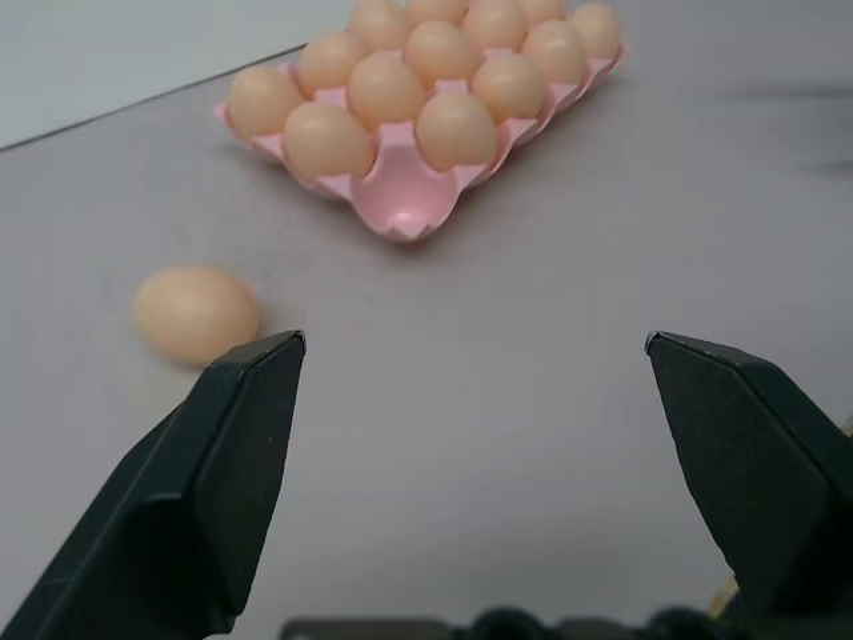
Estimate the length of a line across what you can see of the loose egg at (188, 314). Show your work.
Actual size ≈ 4.3 cm
Edge pixels: (144, 339), (247, 283)
Size in pixels = √((247 − 144)² + (339 − 283)²) = 117 px
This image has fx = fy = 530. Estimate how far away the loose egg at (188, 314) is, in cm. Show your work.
Distance = focal length × actual size ÷ size in pixels = 530 × 4.3 ÷ 117 = 19.5 cm
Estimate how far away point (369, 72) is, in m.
0.258
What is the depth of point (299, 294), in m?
0.234
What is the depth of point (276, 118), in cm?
25.2
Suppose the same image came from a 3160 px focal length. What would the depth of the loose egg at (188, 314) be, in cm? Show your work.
Distance = focal length × actual size ÷ size in pixels = 3160 × 4.3 ÷ 117 = 116.1 cm
